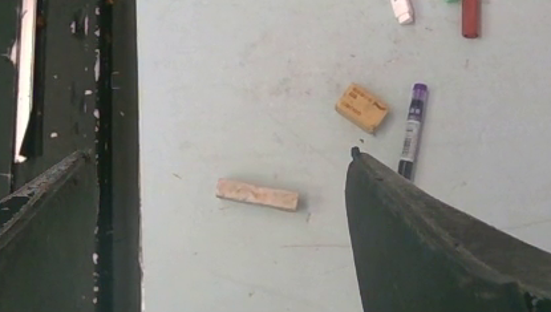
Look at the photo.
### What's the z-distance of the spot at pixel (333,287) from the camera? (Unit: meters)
Around 0.394 m.

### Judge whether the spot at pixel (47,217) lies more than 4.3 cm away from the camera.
yes

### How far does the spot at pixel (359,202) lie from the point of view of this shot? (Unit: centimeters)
Close to 13.8 cm.

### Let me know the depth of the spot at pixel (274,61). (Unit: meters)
The spot at pixel (274,61) sits about 0.420 m away.

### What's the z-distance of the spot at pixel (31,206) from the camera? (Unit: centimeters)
Depth: 10.2 cm.

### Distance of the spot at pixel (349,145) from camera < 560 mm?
yes

